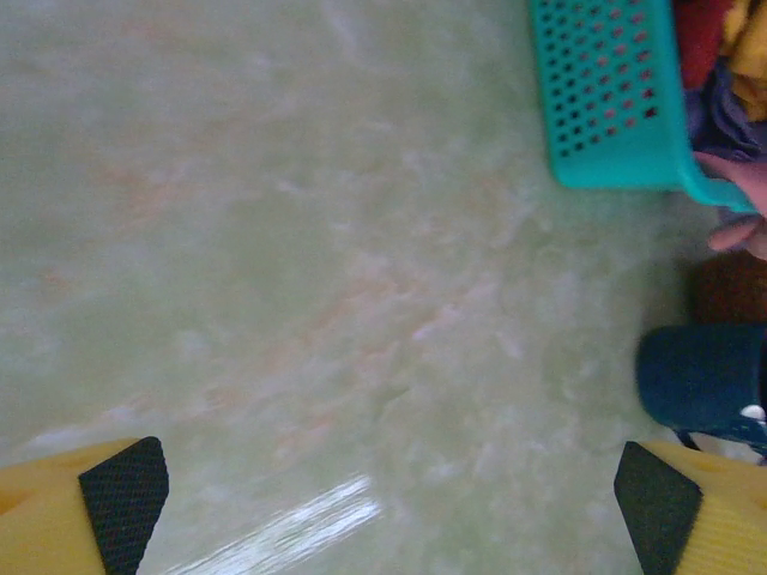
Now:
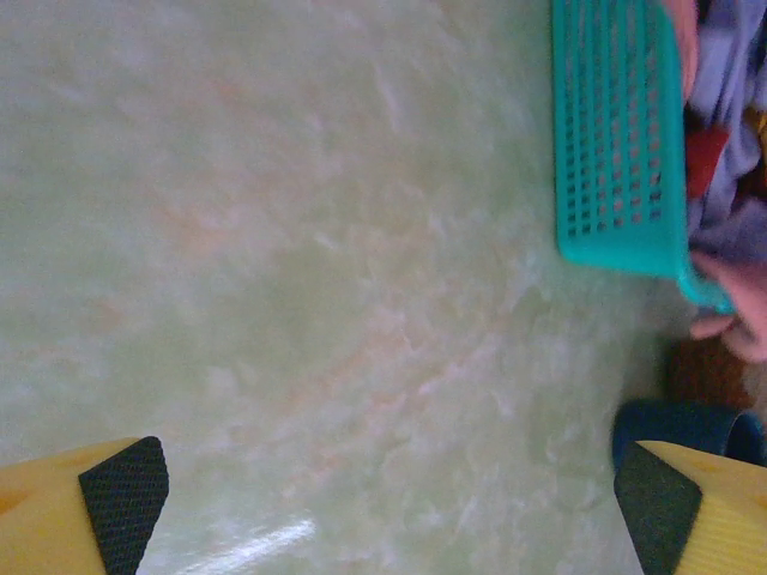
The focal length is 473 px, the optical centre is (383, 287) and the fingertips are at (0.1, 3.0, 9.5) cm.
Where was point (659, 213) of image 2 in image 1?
[654, 112]
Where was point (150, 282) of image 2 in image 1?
[96, 246]
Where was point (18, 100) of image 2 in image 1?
out of view
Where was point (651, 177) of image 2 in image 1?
[641, 74]
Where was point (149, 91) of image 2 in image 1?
[66, 43]
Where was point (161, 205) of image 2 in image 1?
[97, 164]
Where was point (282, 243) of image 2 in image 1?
[239, 194]
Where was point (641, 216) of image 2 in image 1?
[636, 119]
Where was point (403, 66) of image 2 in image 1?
out of view
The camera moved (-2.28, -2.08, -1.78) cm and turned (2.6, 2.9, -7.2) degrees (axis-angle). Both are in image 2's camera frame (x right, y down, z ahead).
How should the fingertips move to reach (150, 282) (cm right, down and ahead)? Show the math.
Match in image 1: (96, 246)
Lens distortion: small
Corrected for the turn = (96, 246) rotated by (-2.6, -2.9, 7.2) degrees = (70, 228)
Disparity in x = 70 - 150 = -80 px
Pixels from centre = 70 - 383 = -313 px
Depth = (focal length · move right - pixels from centre · move ahead) / disparity = (473 · (-2.28) - (-313) · (-1.78)) / (-80) = (-1078.44 - 557.14) / (-80) = -1635.58 / (-80) = 20.4 cm
Right of the camera = (x - centre x) · depth / focal length = (150 - 383) · 20.4 / 473 = -10.0 cm
Down from the camera = (y - centre y) · depth / focal length = (282 - 287) · 20.4 / 473 = -0.2 cm
Offset = (right, down, depth) - fingertips = (-10.0, -0.2, 20.4) - (0.1, 3.0, 9.5) = (-10.1, -3.2, 10.9) cm
Between the fingers? no
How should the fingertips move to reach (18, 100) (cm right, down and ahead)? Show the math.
Match in image 1: out of view, so can't triangulate
Depth ≈ 17.8 cm
Right of the camera ≈ -13.9 cm
Down from the camera ≈ -7.1 cm
Offset = (right, down, depth) - fingertips = (-13.9, -7.1, 17.8) - (0.1, 3.0, 9.5) = (-14.0, -10.1, 8.3) cm
Between the fingers? no
